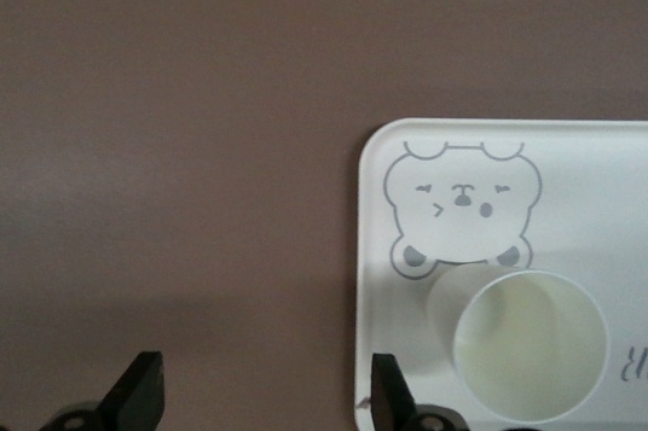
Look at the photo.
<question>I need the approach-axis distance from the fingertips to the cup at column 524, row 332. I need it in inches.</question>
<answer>Around 5.5 in forward.</answer>
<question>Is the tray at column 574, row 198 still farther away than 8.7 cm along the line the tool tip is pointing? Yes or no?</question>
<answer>yes</answer>
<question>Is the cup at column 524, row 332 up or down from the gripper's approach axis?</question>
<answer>Move the gripper down.</answer>
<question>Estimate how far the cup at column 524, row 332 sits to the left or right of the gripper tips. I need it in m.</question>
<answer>Roughly 0.161 m right.</answer>
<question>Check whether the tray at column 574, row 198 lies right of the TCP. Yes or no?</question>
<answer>yes</answer>
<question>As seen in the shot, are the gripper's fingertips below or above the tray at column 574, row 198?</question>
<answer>The gripper's fingertips appear below the tray at column 574, row 198 in the shot.</answer>
